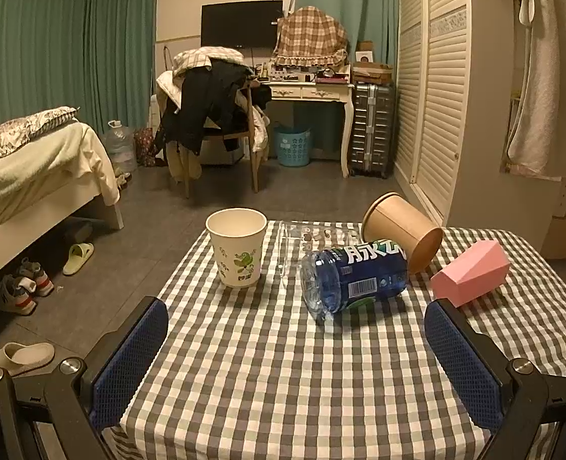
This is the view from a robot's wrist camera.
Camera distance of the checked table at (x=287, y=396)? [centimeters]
About 24.1 cm.
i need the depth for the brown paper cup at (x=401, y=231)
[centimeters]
About 38.6 cm.
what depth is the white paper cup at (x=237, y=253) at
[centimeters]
About 34.7 cm.
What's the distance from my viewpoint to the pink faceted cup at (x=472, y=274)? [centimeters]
About 30.5 cm.
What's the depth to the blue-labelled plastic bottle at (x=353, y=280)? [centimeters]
About 30.7 cm.
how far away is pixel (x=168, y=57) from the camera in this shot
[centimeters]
About 252.4 cm.
